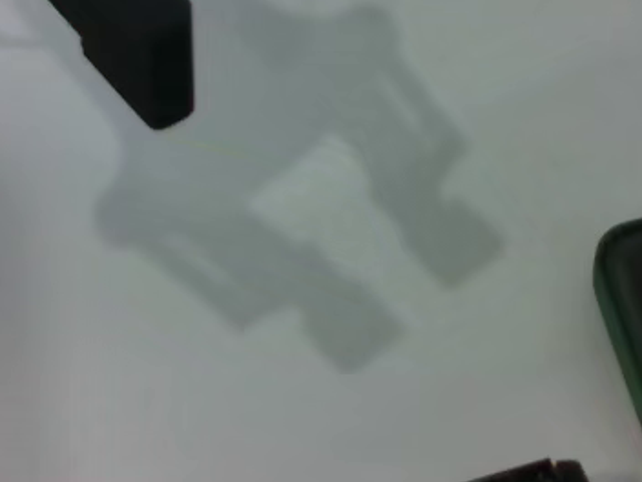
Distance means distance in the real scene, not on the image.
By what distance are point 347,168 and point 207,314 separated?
0.169ft

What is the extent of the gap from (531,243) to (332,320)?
0.05 m

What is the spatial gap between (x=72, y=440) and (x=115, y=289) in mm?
38

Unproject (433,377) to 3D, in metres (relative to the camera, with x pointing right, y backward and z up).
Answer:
(0.026, -0.256, -0.032)

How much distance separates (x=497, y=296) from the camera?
262 millimetres

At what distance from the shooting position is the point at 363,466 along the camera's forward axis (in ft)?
0.82

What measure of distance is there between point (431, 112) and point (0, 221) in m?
0.12

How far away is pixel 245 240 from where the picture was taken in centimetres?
27.8

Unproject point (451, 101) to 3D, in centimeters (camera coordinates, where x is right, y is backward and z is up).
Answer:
(3.4, -28.7, 3.7)

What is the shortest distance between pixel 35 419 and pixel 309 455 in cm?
6.6

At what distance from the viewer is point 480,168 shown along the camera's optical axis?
0.910ft

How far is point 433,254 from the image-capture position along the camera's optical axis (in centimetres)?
26.9

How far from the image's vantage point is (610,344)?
25.4cm

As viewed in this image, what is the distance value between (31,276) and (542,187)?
13.0 cm

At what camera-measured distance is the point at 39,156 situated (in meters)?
0.30

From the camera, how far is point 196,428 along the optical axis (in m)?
0.26

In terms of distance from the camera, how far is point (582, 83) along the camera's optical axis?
0.28 meters

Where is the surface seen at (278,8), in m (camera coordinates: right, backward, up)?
(-0.012, -0.308, 0.065)
